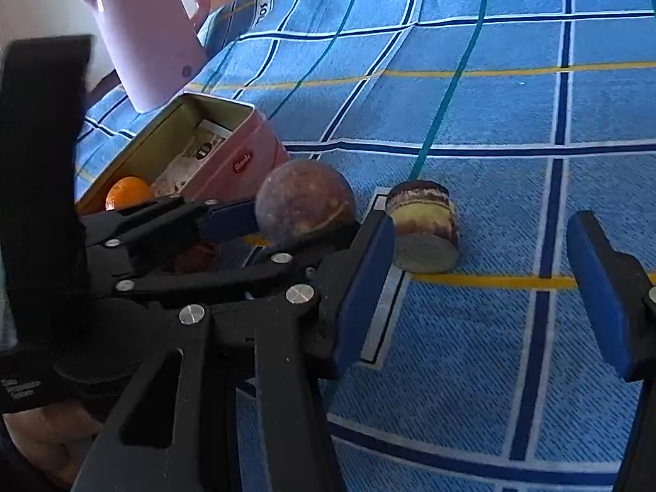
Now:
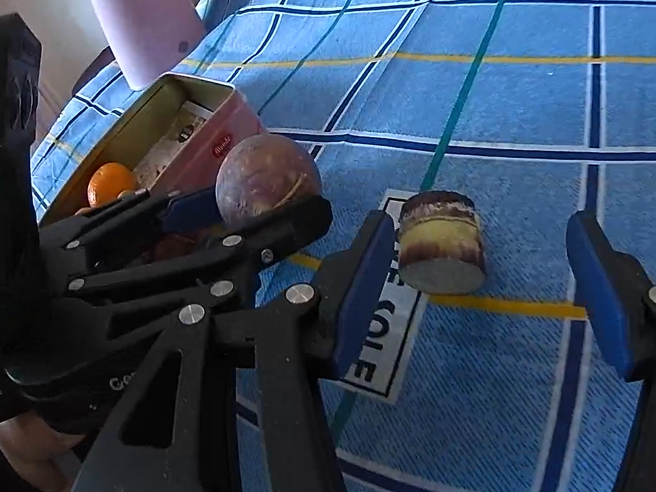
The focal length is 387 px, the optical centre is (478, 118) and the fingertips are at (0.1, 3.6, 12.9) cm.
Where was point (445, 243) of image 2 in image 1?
[421, 221]
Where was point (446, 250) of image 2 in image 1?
[421, 227]
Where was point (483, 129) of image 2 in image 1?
[460, 134]
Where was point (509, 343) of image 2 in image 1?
[482, 312]
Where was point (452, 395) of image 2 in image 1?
[431, 359]
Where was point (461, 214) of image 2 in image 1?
[436, 198]
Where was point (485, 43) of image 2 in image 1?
[464, 59]
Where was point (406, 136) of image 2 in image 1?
[392, 142]
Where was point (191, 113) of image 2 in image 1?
[209, 131]
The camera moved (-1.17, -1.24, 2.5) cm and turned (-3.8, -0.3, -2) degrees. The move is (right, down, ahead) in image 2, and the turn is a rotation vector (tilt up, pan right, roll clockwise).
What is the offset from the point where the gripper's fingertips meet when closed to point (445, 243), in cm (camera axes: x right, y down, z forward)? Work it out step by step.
Same point in image 1: (421, 221)
Lens distortion: small
Without the rotation = (421, 221) rotated by (3.8, 0.3, 2) degrees = (421, 192)
Parallax in y = 192 − 243 = -51 px
Pixels from centre = 192 − 118 = 74 px
Depth = (focal length × move down − pixels from centre × move ahead) ÷ parallax = (387 × (-1.24) − 74 × 2.5) ÷ (-51) = (-479.88 − 185) ÷ (-51) = -664.88 ÷ (-51) = 13.0 cm
Right of the camera ≈ -1.1 cm
Down from the camera ≈ 4.4 cm
Offset = (right, down, depth) − fingertips = (-1.1, 4.4, 13.0) − (0.1, 3.6, 12.9) = (-1.2, 0.8, 0.1) cm
Would the fingertips close on that exact spot? yes
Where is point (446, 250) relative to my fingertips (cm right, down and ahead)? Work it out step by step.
Same point in image 1: (421, 227)
Lens distortion: small
Without the rotation = (421, 227) rotated by (3.8, 0.3, 2) degrees = (421, 198)
Parallax in y = 198 − 250 = -52 px
Pixels from centre = 198 − 118 = 80 px
Depth = (focal length × move down − pixels from centre × move ahead) ÷ parallax = (387 × (-1.24) − 80 × 2.5) ÷ (-52) = (-479.88 − 200) ÷ (-52) = -679.88 ÷ (-52) = 13.1 cm
Right of the camera ≈ -1.1 cm
Down from the camera ≈ 4.7 cm
Offset = (right, down, depth) − fingertips = (-1.1, 4.7, 13.1) − (0.1, 3.6, 12.9) = (-1.2, 1.1, 0.2) cm
Would the fingertips close on that exact spot? maybe
